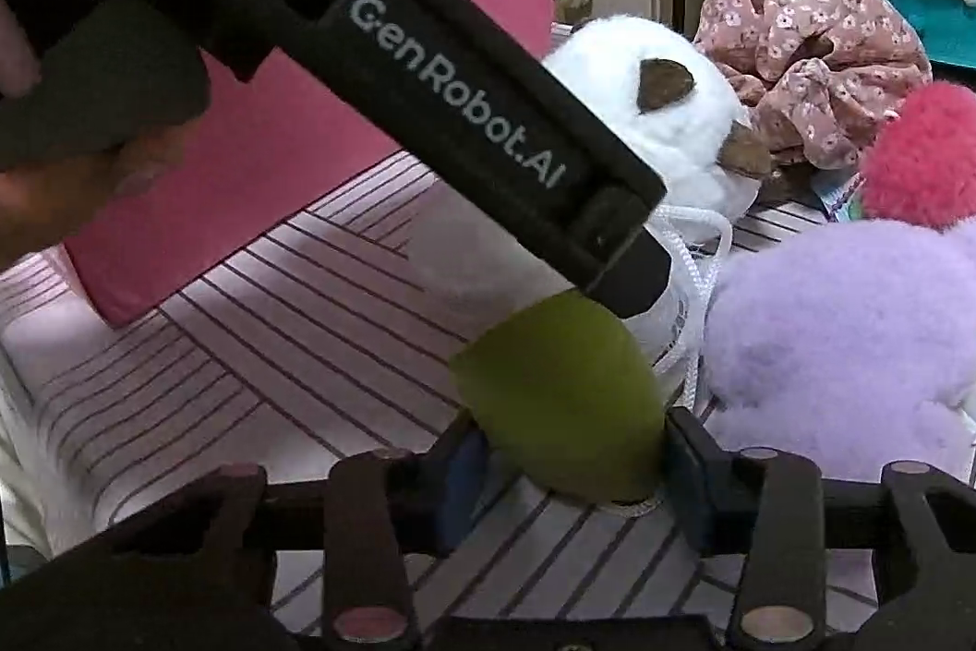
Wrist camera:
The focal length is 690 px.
What distance separates the green egg-shaped sponge from the camera?
13 cm
Can you estimate how wide the green egg-shaped sponge actually is?
4 cm
What's the 3D distance the green egg-shaped sponge at (x=559, y=383) to the purple plush at (x=840, y=338)?
6 cm
